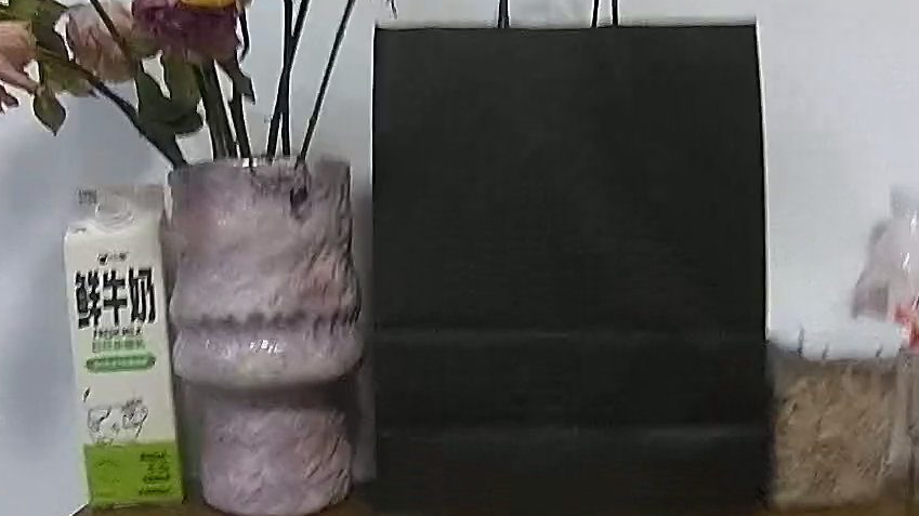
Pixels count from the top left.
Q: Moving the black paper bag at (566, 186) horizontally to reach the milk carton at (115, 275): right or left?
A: Left
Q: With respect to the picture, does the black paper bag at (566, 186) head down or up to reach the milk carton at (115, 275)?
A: Down
